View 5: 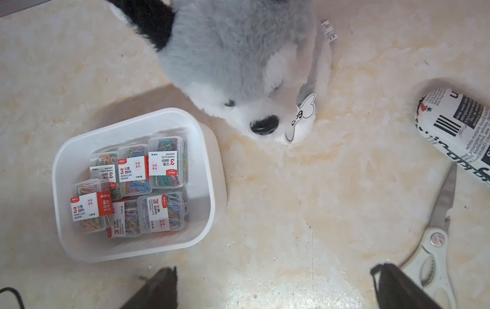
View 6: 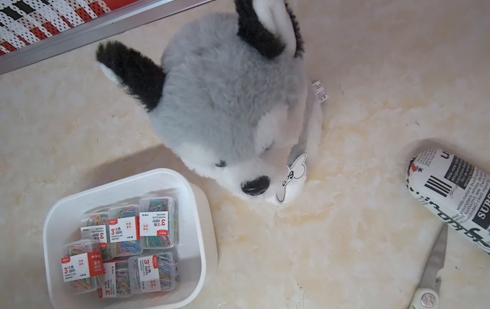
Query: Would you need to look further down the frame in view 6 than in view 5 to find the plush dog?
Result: yes
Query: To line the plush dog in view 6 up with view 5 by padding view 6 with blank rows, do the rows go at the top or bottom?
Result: bottom
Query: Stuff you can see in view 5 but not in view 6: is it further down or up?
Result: down
